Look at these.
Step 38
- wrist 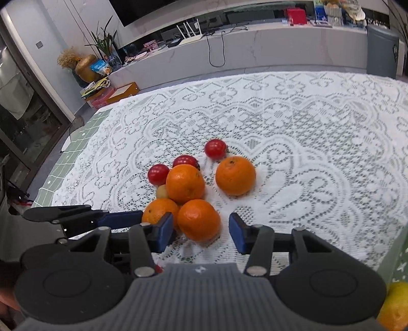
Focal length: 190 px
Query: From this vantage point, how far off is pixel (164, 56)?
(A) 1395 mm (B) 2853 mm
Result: (A) 1395 mm
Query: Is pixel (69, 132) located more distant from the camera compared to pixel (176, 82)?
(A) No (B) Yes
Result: (A) No
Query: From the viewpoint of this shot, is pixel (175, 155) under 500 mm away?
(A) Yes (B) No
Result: (A) Yes
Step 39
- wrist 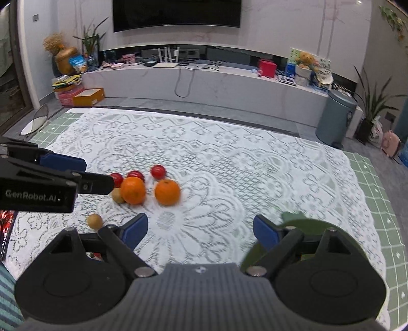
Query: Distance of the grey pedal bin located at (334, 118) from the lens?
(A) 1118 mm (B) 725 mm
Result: (A) 1118 mm
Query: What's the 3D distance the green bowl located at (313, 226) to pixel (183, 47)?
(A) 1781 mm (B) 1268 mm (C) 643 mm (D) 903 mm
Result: (A) 1781 mm
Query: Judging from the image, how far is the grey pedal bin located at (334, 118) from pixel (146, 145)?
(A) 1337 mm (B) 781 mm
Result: (A) 1337 mm
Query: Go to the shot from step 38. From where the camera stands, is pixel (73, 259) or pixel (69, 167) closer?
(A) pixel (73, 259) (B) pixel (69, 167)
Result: (A) pixel (73, 259)
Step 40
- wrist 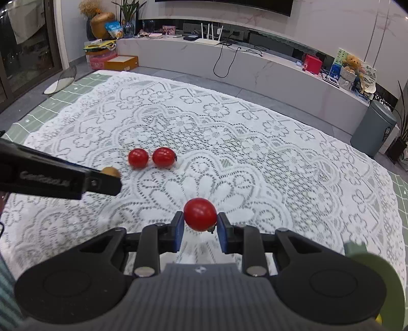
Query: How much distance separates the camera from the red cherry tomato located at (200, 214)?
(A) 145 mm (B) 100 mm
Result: (A) 145 mm
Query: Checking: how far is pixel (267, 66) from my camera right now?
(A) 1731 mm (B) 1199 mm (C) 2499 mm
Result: (B) 1199 mm
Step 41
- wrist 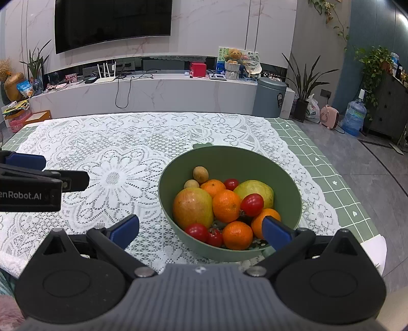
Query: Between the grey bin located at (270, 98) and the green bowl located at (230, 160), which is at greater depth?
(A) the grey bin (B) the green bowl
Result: (A) the grey bin
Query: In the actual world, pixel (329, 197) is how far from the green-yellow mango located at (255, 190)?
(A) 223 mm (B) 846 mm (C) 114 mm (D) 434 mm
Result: (A) 223 mm
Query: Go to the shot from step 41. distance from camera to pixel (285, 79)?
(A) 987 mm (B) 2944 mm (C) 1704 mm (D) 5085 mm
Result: (C) 1704 mm
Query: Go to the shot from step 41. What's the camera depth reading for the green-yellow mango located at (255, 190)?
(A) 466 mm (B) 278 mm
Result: (B) 278 mm
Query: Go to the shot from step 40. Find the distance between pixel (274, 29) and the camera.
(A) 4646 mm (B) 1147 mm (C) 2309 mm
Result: (B) 1147 mm
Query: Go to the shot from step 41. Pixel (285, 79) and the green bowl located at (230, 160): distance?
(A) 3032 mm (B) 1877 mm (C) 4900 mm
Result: (B) 1877 mm
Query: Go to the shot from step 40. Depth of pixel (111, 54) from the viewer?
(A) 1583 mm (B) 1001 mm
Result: (A) 1583 mm
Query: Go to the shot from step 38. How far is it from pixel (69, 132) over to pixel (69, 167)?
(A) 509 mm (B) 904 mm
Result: (B) 904 mm
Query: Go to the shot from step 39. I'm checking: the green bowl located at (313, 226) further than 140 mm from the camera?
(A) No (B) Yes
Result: (B) Yes
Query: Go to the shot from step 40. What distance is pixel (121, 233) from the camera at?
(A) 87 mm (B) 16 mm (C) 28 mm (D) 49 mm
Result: (A) 87 mm
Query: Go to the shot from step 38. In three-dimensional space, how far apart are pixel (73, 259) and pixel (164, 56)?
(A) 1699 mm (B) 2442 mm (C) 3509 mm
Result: (A) 1699 mm
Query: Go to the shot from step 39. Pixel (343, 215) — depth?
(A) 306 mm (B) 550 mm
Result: (A) 306 mm
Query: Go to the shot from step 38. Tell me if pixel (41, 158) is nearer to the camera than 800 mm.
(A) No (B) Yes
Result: (A) No
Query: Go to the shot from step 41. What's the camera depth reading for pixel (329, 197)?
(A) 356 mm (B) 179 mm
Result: (A) 356 mm
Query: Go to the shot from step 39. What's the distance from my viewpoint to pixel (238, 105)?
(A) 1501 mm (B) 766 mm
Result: (A) 1501 mm
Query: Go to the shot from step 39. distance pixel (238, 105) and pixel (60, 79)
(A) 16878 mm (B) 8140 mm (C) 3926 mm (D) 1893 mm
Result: (D) 1893 mm
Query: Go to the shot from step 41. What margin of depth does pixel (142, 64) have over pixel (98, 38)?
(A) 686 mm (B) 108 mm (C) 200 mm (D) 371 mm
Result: (D) 371 mm
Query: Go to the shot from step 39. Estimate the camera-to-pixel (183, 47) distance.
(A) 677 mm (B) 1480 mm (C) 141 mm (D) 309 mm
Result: (B) 1480 mm
